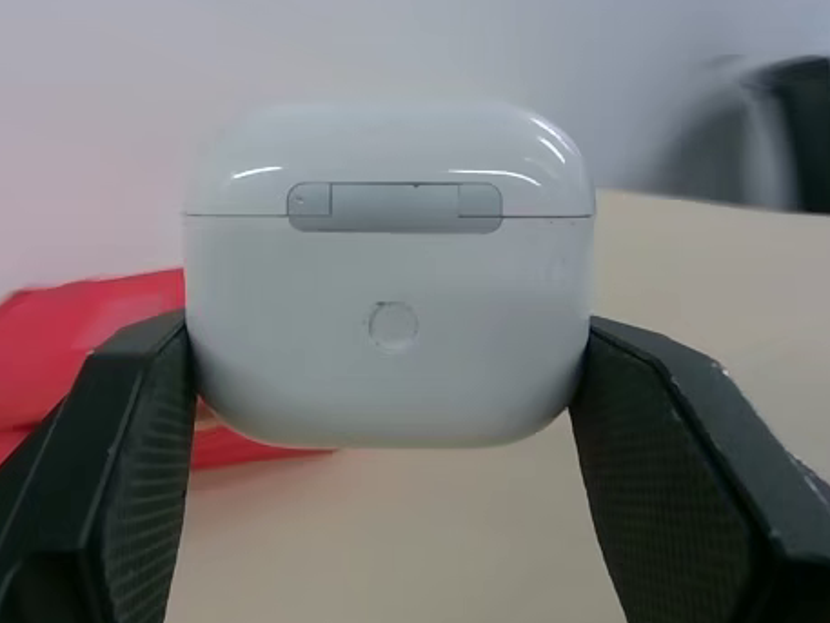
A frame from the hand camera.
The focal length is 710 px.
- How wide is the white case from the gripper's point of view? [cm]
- approximately 5.1 centimetres
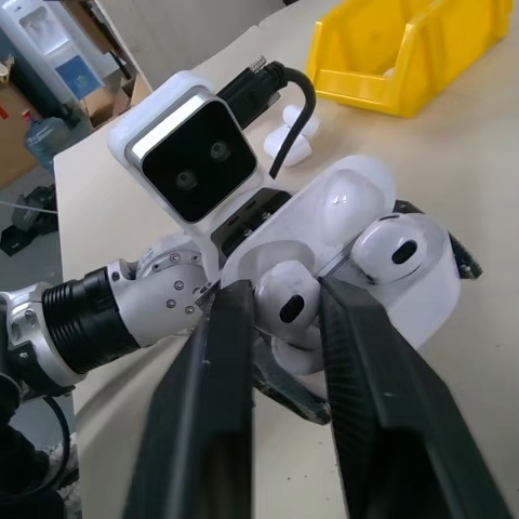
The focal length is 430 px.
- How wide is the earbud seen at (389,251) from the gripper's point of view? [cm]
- approximately 1.8 centimetres
